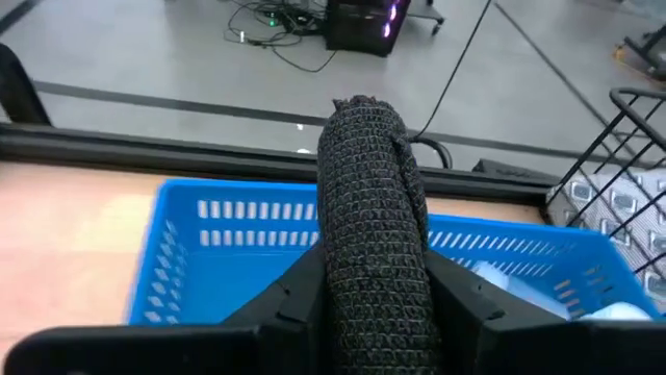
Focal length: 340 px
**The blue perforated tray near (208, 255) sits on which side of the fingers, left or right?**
Left.

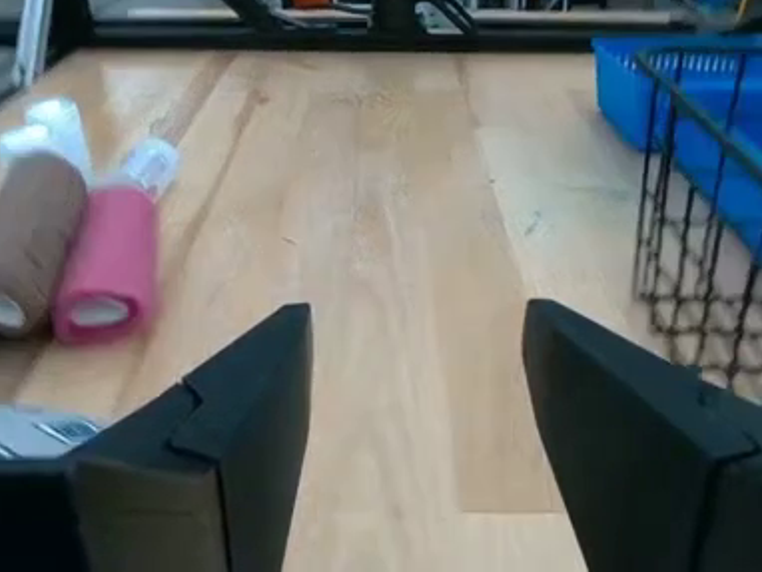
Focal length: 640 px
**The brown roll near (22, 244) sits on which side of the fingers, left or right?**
Left.

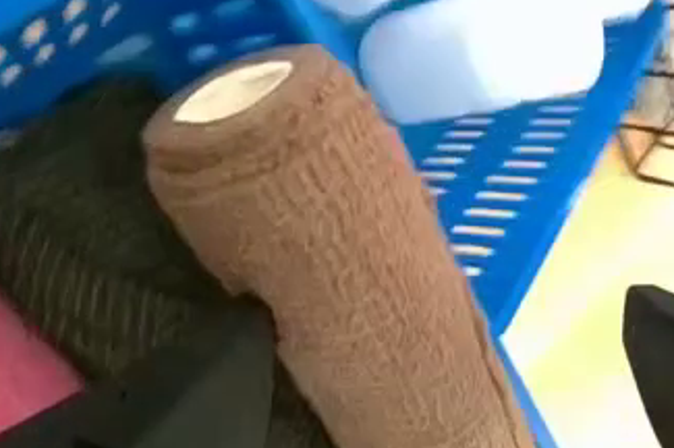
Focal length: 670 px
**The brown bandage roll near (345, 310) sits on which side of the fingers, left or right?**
Left.

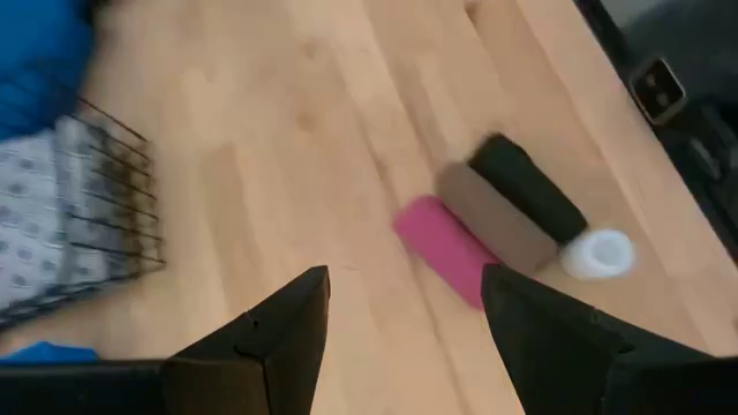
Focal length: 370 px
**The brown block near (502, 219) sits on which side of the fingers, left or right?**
Right.

